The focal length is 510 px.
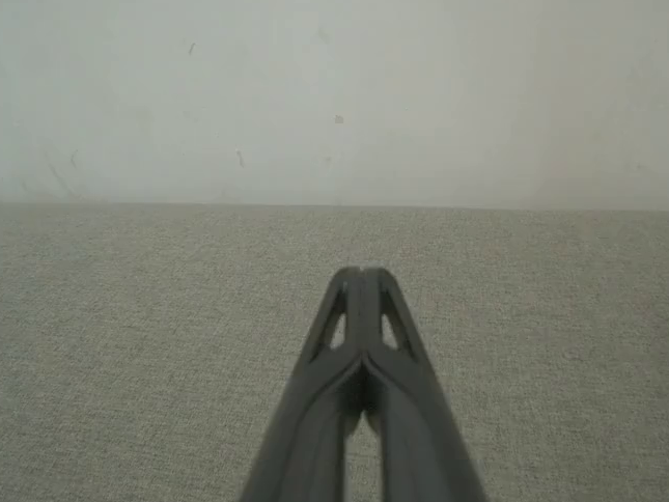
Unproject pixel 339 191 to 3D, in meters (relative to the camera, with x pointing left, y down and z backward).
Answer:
(-0.006, -0.069, -0.592)

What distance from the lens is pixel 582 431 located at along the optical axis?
0.235 m

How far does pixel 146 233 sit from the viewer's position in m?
0.426

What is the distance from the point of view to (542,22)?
1.479 ft

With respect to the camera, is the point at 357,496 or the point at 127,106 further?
the point at 127,106

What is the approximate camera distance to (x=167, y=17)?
1.705ft

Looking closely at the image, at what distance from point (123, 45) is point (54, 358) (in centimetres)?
37.7

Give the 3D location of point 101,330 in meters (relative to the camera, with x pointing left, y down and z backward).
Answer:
(0.141, 0.048, -0.321)

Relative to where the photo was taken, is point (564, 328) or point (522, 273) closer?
point (564, 328)

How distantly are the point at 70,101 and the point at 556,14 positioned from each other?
535 millimetres

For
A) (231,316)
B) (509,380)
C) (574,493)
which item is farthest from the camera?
(231,316)

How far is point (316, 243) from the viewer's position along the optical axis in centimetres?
38.8

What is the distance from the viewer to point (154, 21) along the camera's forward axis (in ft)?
1.723

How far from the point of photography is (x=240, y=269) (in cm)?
36.5

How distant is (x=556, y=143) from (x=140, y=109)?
18.07 inches

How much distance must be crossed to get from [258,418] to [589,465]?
15.2cm

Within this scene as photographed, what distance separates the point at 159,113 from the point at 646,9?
508mm

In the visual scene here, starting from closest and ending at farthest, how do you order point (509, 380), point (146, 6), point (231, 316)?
1. point (509, 380)
2. point (231, 316)
3. point (146, 6)

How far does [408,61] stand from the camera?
1.625 feet

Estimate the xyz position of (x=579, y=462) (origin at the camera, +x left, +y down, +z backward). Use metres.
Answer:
(-0.108, 0.093, -0.224)

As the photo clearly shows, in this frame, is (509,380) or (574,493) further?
(509,380)

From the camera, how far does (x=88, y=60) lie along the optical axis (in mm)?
565

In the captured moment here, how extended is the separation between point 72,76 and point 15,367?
40.0cm
